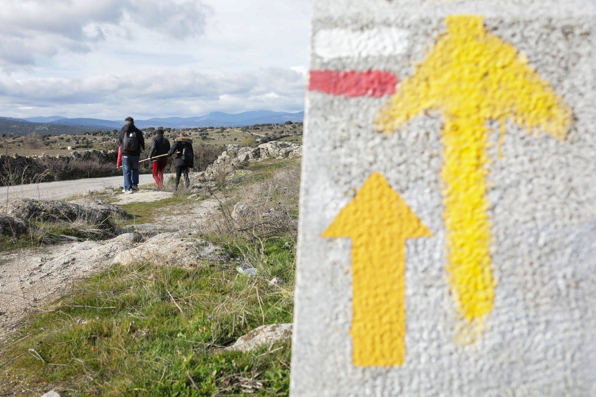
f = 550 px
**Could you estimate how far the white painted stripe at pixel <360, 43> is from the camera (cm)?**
approximately 58.4 cm

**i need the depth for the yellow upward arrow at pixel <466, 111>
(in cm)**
approximately 57.9 cm

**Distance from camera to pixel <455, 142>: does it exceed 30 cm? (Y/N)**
Y

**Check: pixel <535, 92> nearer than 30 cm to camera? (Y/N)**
N

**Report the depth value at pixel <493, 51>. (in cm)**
approximately 57.8 cm

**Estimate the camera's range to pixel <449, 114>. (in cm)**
approximately 58.1 cm

